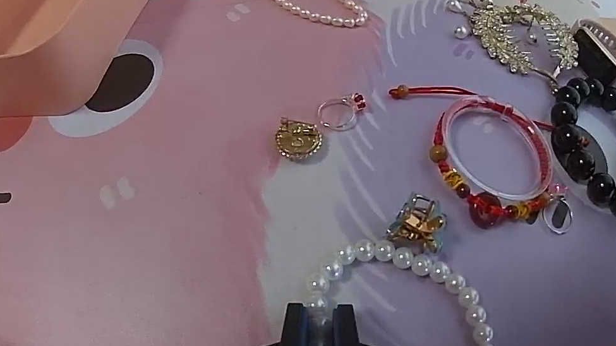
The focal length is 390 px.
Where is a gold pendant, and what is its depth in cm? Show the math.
Position in the image: (299, 139)
Opposite edges: (275, 136), (321, 146)
Span in the image = √((321 − 275)² + (146 − 136)²) = 47 px
Real span ≈ 2.0 cm
Distance = focal length × real span ÷ span in the image = 390 × 2.0 ÷ 47 = 16.6 cm
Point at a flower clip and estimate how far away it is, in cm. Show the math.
Position in the image: (417, 223)
Opposite edges: (412, 245), (423, 195)
Span in the image = √((423 − 412)² + (245 − 195)²) = 51 px
Real span ≈ 2.0 cm
Distance = focal length × real span ÷ span in the image = 390 × 2.0 ÷ 51 = 15.3 cm
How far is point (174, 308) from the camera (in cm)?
13.1
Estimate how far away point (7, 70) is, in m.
0.13
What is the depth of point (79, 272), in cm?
13.3
